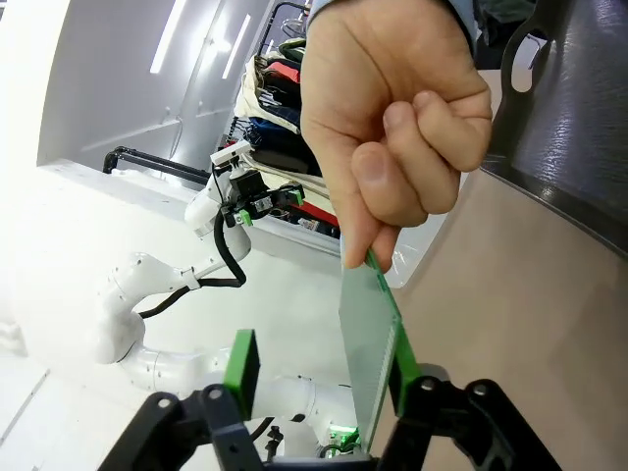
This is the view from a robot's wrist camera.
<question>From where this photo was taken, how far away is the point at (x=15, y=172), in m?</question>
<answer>The point at (x=15, y=172) sits about 1.617 m away.</answer>
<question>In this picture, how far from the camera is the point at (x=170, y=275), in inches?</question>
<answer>About 30.6 in from the camera.</answer>
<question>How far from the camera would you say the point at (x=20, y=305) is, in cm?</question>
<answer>Around 205.2 cm.</answer>
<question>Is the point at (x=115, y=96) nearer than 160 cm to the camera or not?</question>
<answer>No</answer>
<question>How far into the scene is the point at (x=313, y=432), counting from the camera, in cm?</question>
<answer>Somewhere near 80.6 cm.</answer>
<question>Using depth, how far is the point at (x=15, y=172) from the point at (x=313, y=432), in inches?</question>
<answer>88.0 in or so.</answer>
